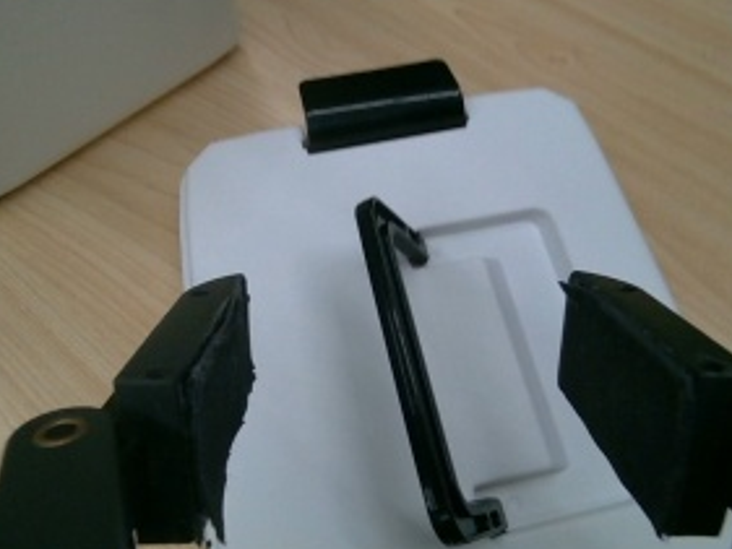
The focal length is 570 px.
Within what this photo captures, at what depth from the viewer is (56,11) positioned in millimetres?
209

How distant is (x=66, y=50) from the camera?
0.729 feet

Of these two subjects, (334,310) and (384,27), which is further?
(384,27)

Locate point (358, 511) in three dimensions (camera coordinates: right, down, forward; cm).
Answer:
(-0.2, 7.6, 18.0)

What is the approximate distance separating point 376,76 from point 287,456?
159 mm

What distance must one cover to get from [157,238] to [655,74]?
0.842ft

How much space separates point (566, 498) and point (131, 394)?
0.527 ft

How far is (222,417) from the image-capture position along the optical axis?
8.1 centimetres

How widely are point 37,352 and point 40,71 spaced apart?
0.365 feet

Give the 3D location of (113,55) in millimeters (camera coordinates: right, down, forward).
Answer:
(-108, -93, 239)

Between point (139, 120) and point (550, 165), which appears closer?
point (550, 165)

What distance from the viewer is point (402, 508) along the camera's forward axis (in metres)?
0.181

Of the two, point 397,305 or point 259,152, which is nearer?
point 397,305

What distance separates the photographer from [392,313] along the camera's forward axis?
161 millimetres

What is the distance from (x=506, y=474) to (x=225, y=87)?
0.220m

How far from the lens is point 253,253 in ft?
0.717

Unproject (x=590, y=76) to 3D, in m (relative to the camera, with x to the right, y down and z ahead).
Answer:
(0.114, -0.101, 0.287)

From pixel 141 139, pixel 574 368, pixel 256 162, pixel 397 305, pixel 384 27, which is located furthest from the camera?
pixel 384 27

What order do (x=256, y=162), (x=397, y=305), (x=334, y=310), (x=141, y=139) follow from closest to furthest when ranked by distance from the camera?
(x=397, y=305) < (x=334, y=310) < (x=256, y=162) < (x=141, y=139)

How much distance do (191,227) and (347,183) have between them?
0.213ft

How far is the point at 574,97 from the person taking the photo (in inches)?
11.05

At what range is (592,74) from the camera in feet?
0.943

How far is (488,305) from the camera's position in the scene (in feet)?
0.698
